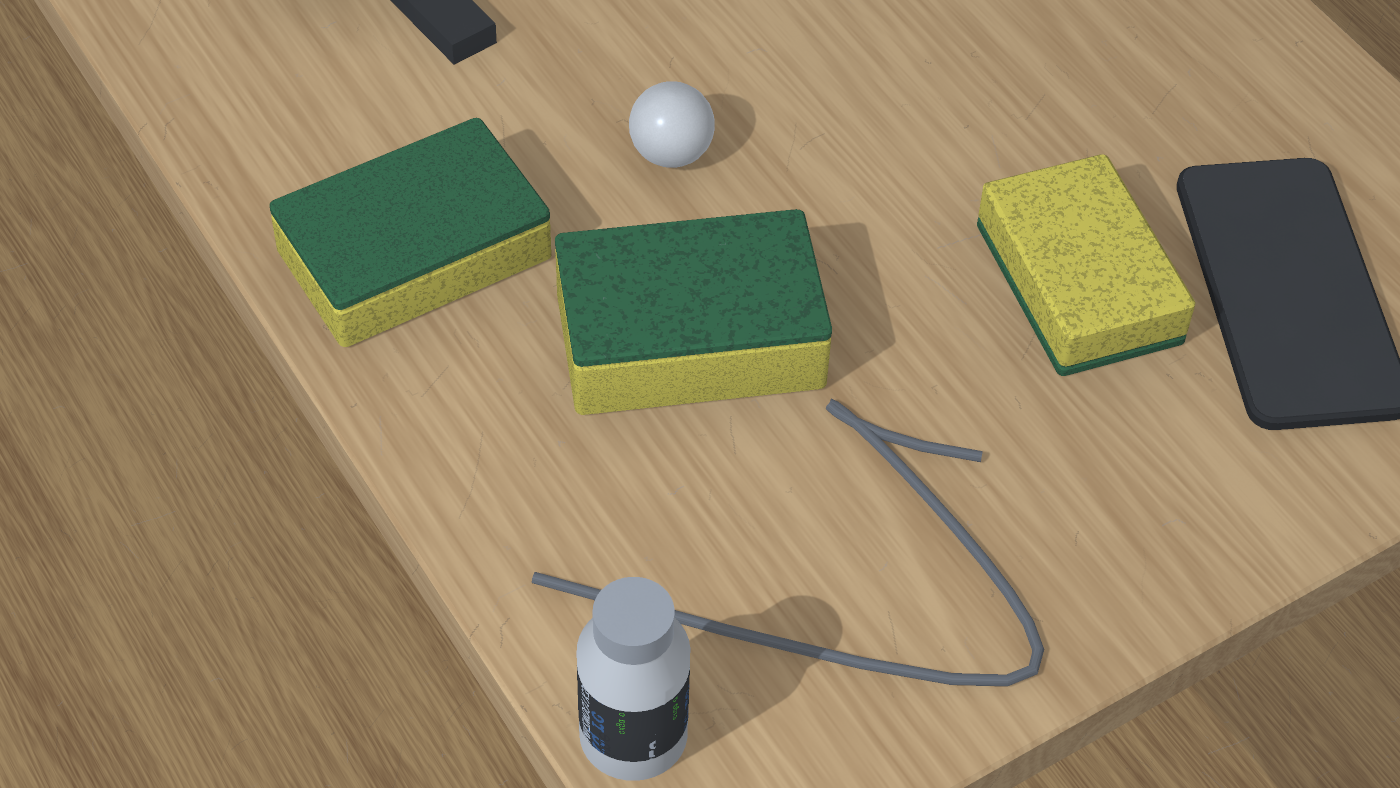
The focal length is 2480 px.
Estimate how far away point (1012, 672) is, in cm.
99.3
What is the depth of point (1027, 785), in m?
1.885
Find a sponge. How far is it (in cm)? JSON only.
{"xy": [411, 231], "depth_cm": 109.2}
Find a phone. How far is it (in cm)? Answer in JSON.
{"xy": [1291, 294], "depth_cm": 111.2}
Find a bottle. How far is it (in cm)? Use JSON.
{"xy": [633, 681], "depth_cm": 91.2}
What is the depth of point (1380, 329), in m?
1.101
